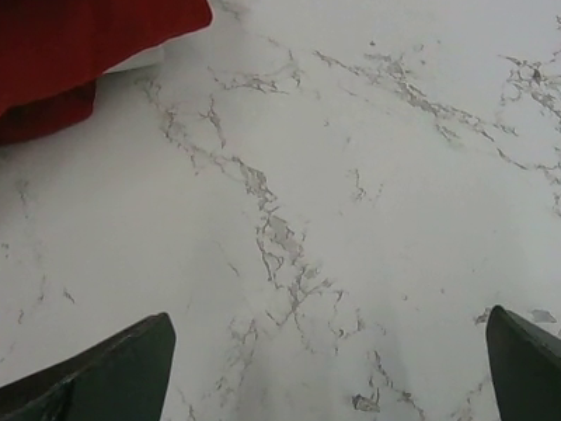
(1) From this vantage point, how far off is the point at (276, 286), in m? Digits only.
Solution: 0.234
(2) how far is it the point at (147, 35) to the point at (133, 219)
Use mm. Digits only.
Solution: 85
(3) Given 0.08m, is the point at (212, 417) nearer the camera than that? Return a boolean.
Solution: False
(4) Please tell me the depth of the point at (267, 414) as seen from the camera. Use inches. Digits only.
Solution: 8.0
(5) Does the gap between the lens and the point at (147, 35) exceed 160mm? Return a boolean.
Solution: True
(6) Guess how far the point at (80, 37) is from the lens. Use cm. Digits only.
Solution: 25.3
